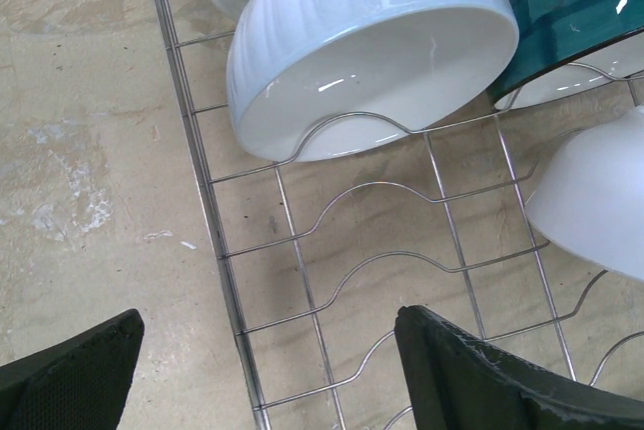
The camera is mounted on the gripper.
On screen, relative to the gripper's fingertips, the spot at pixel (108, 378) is lower.
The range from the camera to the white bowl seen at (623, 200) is 6.5 in.
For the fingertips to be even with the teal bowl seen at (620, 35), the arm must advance 3.0 in.
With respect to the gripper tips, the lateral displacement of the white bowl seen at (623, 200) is 5.3 in to the right.
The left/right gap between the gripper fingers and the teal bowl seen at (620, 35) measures 4.9 in to the right.
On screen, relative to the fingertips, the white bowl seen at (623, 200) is higher.
